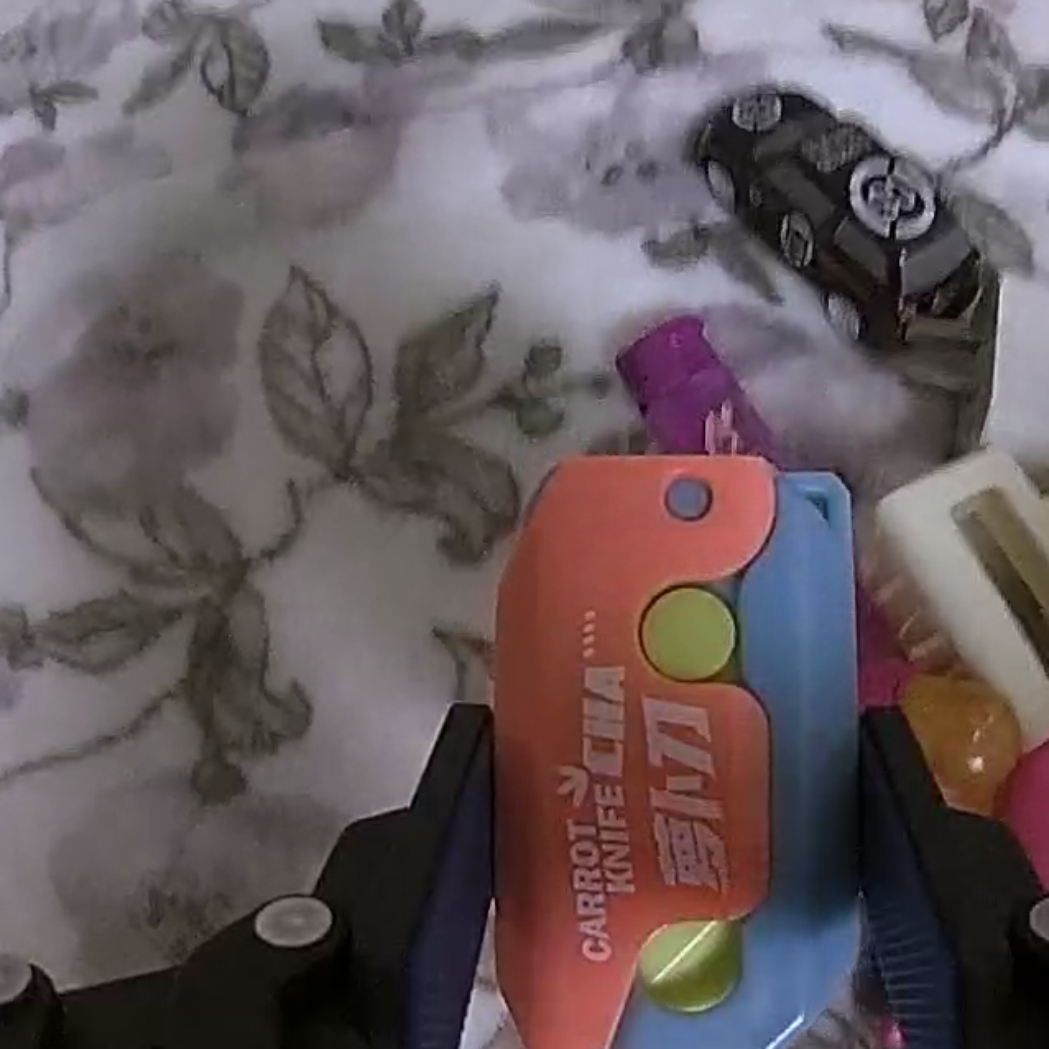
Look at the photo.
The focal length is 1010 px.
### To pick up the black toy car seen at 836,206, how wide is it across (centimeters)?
It measures about 3.5 centimeters.

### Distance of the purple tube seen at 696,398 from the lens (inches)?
I'd say 7.9 inches.

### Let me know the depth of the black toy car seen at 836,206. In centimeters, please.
Roughly 20.2 centimeters.

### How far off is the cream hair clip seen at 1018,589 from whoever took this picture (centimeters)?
I'd estimate 17.6 centimeters.

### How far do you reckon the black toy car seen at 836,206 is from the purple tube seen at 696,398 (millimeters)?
They're about 50 millimeters apart.

